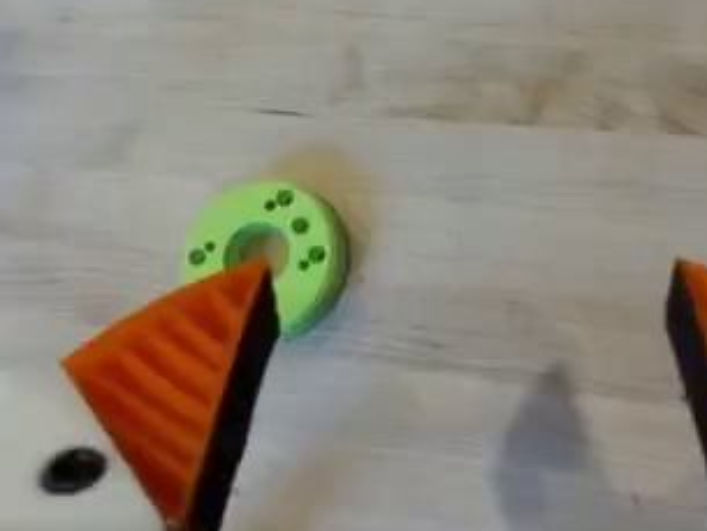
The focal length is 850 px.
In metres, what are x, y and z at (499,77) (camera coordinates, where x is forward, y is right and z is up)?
(0.458, 0.081, 0.104)

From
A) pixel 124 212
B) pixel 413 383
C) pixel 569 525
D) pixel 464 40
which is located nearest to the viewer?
pixel 569 525

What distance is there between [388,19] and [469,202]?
125 mm

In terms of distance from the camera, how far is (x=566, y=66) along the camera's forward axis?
446 mm

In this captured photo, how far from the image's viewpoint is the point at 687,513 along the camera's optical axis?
375mm

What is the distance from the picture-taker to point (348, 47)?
0.494m

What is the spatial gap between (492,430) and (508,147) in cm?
14.9

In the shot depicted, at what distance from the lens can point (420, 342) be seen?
0.437 metres

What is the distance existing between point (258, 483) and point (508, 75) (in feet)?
0.835

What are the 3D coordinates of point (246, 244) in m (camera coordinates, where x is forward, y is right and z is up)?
(0.477, -0.057, 0.012)

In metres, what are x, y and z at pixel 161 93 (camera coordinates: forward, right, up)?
(0.530, -0.115, 0.105)

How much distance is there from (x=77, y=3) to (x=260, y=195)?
211 millimetres

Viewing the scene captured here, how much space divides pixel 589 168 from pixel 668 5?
100 millimetres

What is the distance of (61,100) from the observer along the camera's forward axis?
0.554m

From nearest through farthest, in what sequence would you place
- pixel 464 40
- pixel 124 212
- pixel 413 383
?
pixel 413 383, pixel 464 40, pixel 124 212

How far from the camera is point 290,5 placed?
515 millimetres

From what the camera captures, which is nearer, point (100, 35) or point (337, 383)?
point (337, 383)

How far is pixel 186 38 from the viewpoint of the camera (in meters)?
0.534

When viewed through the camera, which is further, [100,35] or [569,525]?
[100,35]

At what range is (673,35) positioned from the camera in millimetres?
430

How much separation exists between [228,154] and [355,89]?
8.4 cm

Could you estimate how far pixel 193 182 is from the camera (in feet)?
1.662
